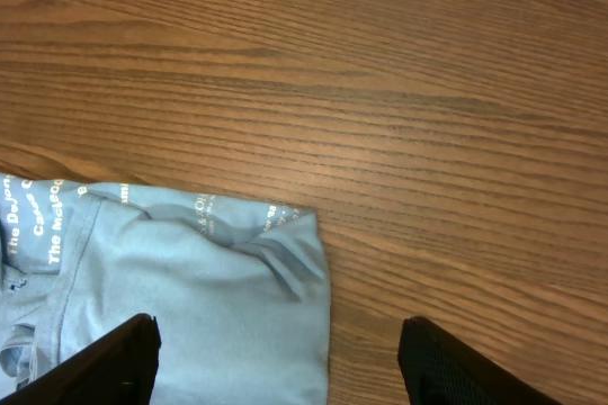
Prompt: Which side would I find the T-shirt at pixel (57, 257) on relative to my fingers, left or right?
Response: left

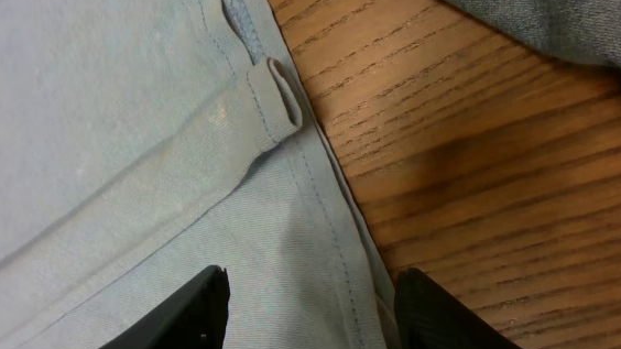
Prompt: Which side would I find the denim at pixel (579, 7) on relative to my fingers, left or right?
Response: right

